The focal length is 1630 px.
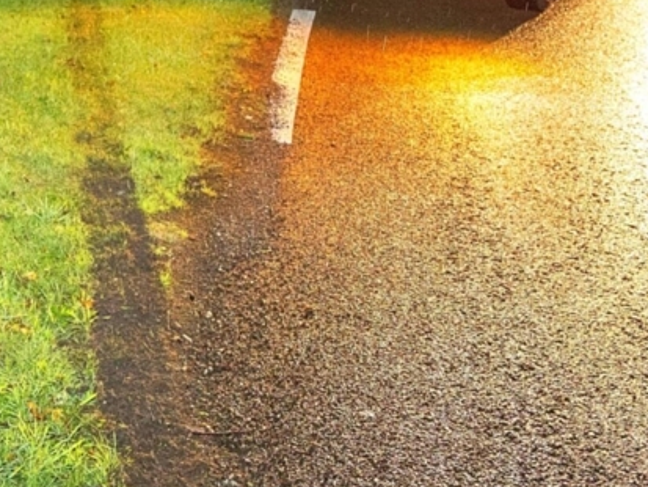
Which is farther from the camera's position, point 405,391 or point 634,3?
point 634,3

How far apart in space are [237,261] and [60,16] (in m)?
5.16

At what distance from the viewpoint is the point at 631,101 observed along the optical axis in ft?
30.4

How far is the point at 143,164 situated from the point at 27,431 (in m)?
2.97

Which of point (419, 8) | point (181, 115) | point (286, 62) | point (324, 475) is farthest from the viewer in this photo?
point (419, 8)

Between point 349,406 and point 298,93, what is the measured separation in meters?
4.34

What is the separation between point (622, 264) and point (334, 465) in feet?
7.19

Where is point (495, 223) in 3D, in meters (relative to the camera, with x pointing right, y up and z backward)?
(0.72, 0.08, -6.95)

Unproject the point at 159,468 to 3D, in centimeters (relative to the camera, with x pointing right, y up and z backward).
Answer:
(-46, -63, -456)

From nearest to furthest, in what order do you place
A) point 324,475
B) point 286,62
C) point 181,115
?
point 324,475, point 181,115, point 286,62

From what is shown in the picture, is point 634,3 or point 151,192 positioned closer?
point 151,192

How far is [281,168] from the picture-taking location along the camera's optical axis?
25.1 ft

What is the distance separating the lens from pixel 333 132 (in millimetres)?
8369

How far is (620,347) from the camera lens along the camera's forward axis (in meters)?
5.62

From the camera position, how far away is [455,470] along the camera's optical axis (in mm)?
4667

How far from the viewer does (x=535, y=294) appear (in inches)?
240

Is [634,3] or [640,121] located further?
[634,3]

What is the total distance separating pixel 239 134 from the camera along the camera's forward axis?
27.0ft

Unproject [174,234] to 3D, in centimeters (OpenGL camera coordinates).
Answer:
(-61, 3, -658)

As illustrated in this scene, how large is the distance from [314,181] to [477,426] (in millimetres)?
2708

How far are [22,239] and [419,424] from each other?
2058 mm

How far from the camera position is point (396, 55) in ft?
34.0

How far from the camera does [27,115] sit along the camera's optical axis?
823cm
